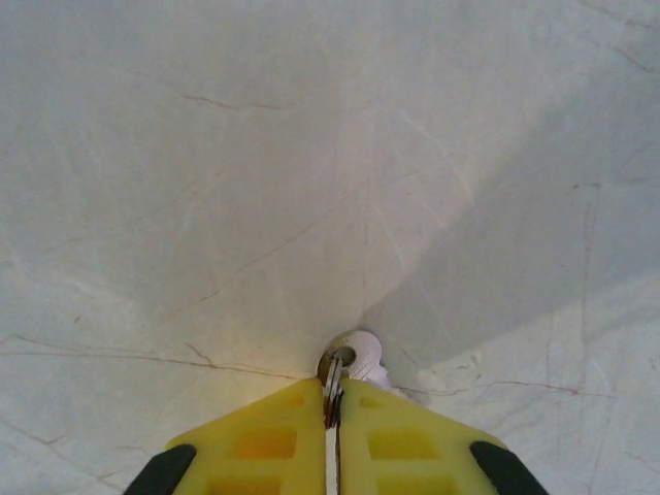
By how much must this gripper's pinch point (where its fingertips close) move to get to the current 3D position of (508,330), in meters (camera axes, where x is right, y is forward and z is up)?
(0.043, 0.005, 0.015)

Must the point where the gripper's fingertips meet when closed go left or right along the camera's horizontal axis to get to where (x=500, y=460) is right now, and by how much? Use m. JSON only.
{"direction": "right", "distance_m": 0.024}

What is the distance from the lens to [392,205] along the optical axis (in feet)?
0.265

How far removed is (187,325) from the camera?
0.083 metres

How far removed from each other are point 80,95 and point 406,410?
78mm

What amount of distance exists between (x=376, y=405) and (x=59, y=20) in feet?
0.274

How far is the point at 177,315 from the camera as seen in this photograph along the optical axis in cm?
8.1

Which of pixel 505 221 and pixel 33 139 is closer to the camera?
pixel 33 139

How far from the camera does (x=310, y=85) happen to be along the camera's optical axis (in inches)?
2.76

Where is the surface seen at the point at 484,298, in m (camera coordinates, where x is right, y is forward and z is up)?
(0.037, 0.093, -0.011)

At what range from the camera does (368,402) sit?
0.080m

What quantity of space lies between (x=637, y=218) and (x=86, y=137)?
11.5 centimetres

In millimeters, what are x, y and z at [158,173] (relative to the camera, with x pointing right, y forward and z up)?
(-29, 71, 13)

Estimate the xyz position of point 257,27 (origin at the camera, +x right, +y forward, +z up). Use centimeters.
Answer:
(-1.1, 6.5, 3.6)

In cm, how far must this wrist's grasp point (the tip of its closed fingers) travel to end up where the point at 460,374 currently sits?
3.3

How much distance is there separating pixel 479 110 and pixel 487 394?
7.1cm

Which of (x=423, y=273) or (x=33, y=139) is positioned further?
(x=423, y=273)

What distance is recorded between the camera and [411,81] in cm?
7.3

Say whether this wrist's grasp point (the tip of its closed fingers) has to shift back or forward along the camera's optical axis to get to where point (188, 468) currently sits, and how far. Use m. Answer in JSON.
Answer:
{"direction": "back", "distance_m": 0.034}

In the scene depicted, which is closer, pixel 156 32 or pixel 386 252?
pixel 156 32

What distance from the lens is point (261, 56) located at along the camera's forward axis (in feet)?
0.220

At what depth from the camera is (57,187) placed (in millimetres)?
69

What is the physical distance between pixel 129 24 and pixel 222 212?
1.30 inches

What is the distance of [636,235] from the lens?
0.307ft
